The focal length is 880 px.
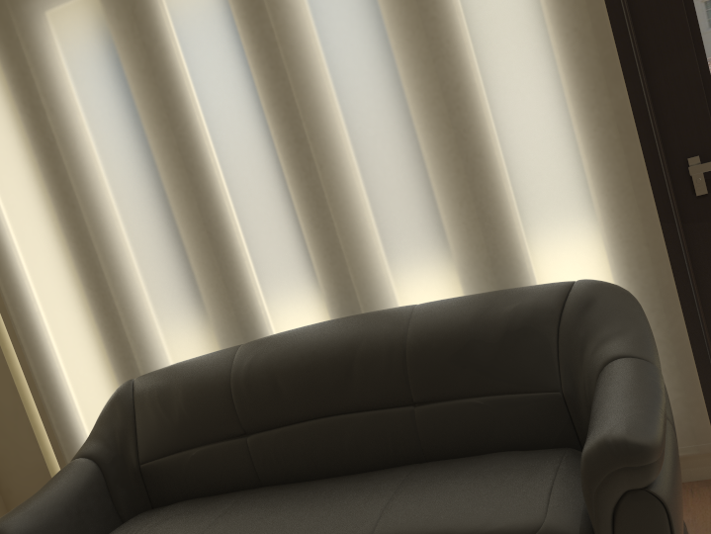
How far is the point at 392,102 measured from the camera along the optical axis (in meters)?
3.18

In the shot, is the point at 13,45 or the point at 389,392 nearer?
the point at 389,392

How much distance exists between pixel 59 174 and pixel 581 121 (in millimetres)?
2165

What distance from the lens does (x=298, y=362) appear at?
313 centimetres

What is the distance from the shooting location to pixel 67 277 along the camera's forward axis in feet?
12.7

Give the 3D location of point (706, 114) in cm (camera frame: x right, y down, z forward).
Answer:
(115, -50, 287)

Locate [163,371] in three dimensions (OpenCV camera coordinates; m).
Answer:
(-0.76, 0.42, 3.51)

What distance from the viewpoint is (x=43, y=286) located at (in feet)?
12.9

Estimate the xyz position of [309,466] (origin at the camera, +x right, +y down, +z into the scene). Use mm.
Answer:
(-166, 714, 3128)

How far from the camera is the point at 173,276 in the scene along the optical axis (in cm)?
368

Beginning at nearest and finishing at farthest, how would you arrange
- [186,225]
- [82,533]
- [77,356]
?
[82,533]
[186,225]
[77,356]

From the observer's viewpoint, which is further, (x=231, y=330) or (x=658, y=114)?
(x=231, y=330)

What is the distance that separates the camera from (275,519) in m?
2.76

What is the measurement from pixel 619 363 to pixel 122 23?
2286 millimetres

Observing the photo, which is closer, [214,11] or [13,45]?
[214,11]

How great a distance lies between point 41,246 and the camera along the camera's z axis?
3.88 m

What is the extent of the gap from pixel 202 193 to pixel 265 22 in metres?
0.72

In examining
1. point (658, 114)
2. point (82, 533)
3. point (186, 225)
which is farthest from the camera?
point (186, 225)

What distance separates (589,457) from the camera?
85.1 inches

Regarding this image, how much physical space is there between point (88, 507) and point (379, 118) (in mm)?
1801

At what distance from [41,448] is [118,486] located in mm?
966

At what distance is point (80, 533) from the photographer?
3.20 m

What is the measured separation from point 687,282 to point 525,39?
1.00m
